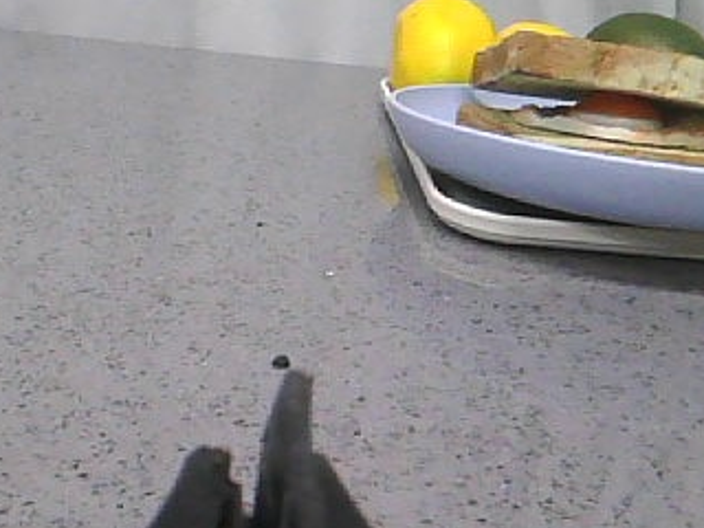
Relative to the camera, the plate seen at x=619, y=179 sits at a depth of 16.4 inches.
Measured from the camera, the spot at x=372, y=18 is 30.7 inches away.
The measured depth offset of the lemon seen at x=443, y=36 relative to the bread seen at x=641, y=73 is 6.0 inches.
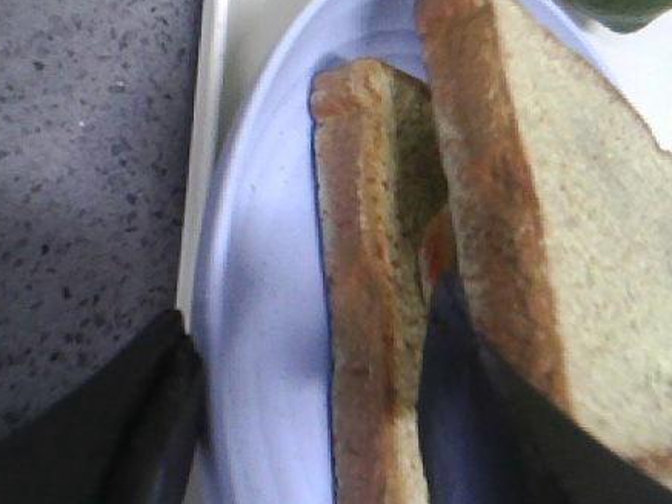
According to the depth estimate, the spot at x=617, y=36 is 13.5 inches from the camera.
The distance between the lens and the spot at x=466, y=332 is 4.7 inches.
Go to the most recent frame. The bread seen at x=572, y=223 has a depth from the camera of 6.3 inches.
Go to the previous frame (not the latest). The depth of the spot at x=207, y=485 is 4.4 inches.
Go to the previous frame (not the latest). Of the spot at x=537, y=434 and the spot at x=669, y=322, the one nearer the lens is the spot at x=537, y=434.
